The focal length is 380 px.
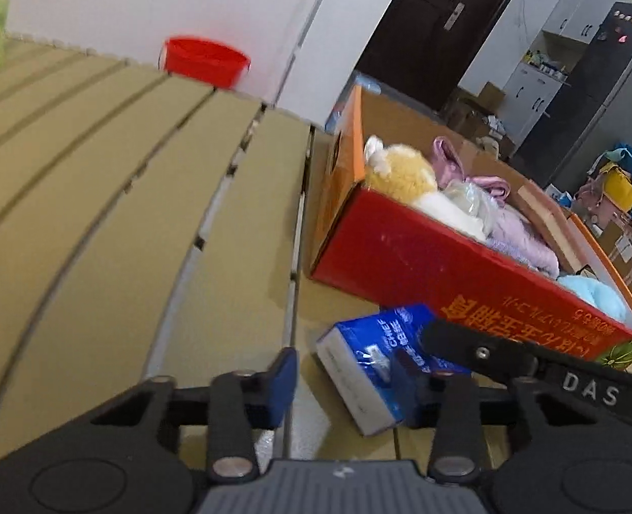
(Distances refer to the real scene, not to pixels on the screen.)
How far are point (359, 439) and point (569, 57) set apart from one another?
3709 millimetres

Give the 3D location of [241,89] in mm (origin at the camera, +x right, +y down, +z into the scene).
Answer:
(-316, -686, 1434)

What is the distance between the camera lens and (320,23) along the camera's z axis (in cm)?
124.4

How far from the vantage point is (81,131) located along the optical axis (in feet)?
0.783

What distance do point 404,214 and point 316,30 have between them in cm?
136.9

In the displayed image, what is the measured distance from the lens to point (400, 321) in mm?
191

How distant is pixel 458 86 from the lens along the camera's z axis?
3.441m

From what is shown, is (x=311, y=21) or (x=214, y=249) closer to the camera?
(x=214, y=249)

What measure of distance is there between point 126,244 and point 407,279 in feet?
0.519

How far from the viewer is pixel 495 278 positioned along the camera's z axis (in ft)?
0.674

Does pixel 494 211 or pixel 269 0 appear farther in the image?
pixel 269 0

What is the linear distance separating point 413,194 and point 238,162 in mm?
141

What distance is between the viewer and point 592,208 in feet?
6.017

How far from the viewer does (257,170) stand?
294 mm

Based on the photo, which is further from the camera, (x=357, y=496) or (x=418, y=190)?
(x=418, y=190)

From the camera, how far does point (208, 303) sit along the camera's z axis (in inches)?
7.29

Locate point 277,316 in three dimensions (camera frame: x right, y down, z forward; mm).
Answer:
(-21, 31, 197)

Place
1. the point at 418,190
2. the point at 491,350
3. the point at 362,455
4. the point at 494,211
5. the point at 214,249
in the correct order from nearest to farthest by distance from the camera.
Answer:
the point at 491,350
the point at 362,455
the point at 214,249
the point at 418,190
the point at 494,211

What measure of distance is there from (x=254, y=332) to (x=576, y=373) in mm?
145

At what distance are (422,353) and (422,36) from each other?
3.835m

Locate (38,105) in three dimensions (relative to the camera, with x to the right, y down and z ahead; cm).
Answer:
(-23.9, -12.8, 24.0)

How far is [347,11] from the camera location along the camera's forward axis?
120.7 cm

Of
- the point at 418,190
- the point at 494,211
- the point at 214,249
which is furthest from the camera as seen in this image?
the point at 494,211
